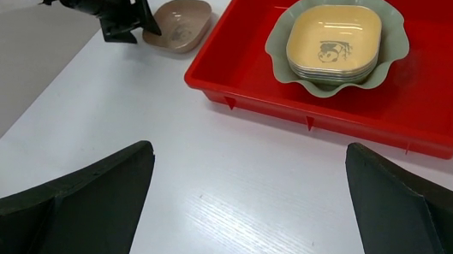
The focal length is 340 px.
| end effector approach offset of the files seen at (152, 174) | Can't see any files |
